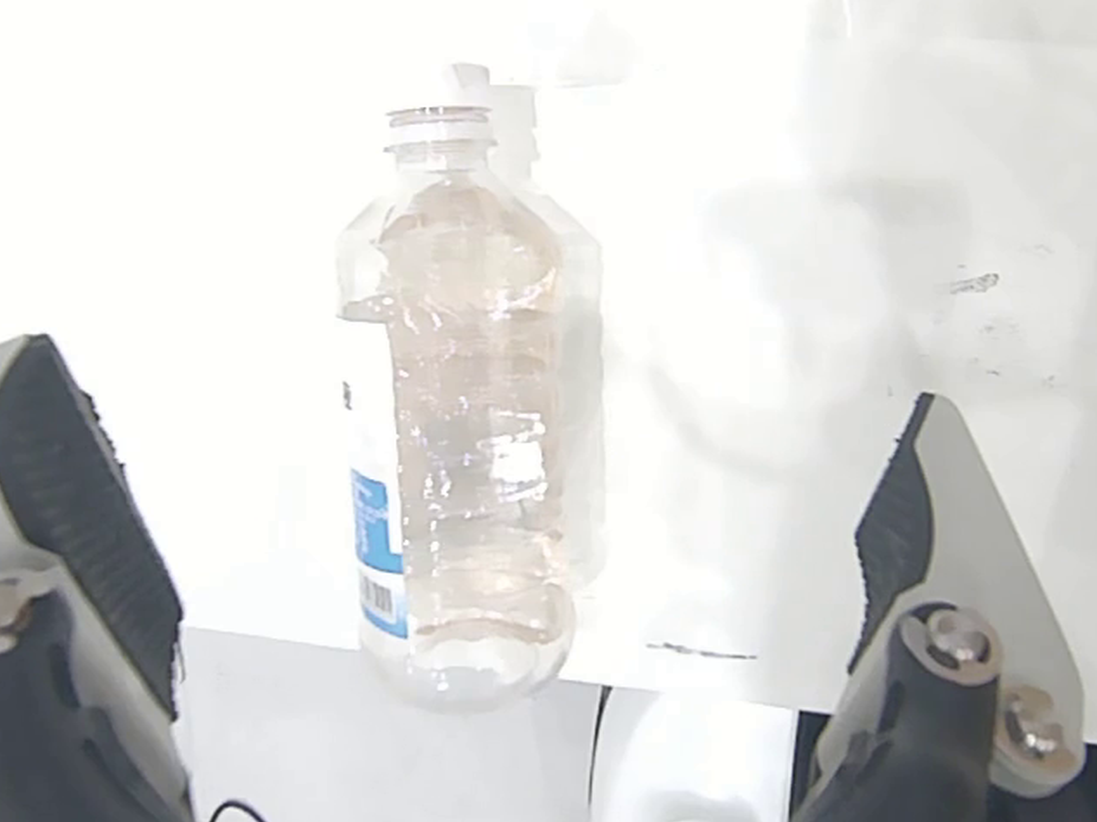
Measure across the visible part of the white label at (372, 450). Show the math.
Actual span ≈ 9.1 cm
Edge pixels: (364, 323), (384, 639)
Span in pixels = sqrt((384 - 364)^2 + (639 - 323)^2) = 317 px
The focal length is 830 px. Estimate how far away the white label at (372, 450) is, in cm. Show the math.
Distance from the camera = focal length * actual span / span in pixels = 830 * 9.1 / 317 = 23.8 cm
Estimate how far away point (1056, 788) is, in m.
0.08
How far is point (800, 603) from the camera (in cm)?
27.2
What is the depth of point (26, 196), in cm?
29.6
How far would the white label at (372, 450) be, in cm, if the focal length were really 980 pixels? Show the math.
Distance from the camera = focal length * actual span / span in pixels = 980 * 9.1 / 317 = 28.1 cm
